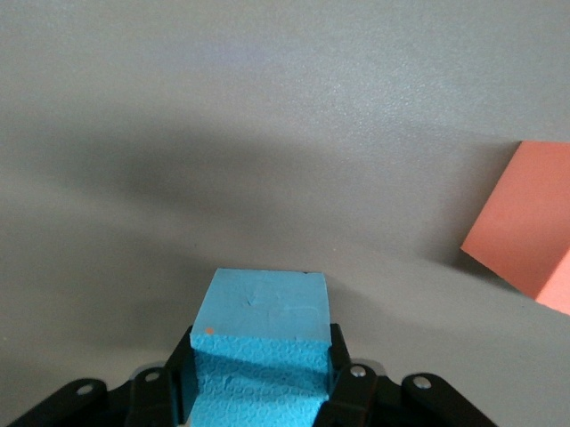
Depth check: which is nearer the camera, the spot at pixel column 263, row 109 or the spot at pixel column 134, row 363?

spot at pixel column 263, row 109

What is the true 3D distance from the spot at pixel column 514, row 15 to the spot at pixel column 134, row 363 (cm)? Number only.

26.6

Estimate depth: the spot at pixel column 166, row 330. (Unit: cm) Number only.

19.6

